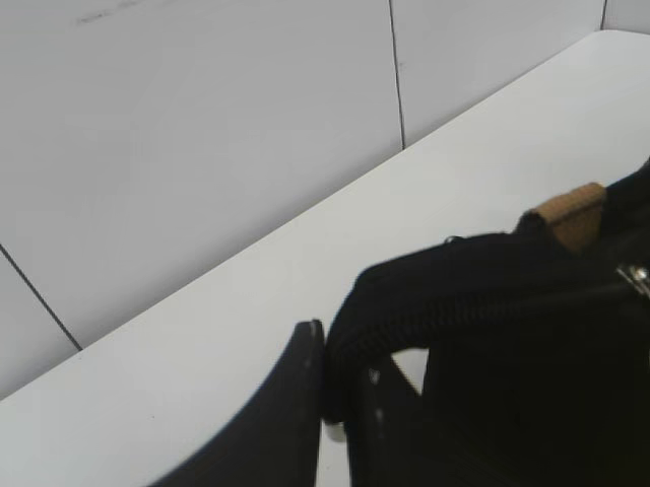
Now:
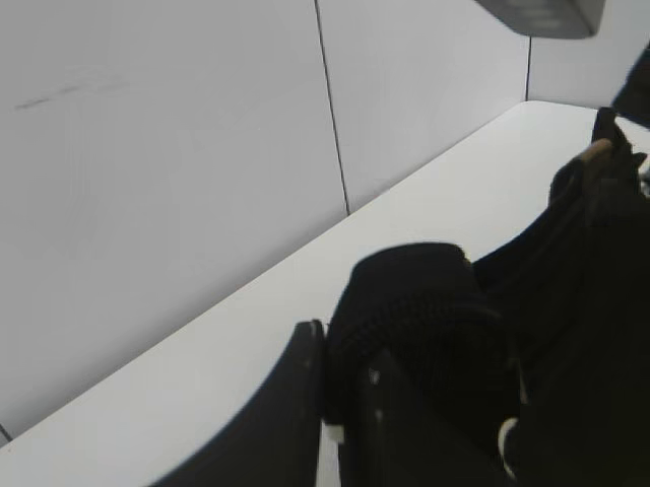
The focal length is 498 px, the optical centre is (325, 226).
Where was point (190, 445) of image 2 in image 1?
[248, 364]
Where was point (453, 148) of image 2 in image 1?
[518, 81]
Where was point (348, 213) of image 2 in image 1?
[403, 147]
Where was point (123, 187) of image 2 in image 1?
[181, 110]
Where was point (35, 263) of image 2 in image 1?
[98, 183]
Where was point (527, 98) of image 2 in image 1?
[602, 27]
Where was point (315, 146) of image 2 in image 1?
[373, 74]
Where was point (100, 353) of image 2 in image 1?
[159, 275]
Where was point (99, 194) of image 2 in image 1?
[157, 116]
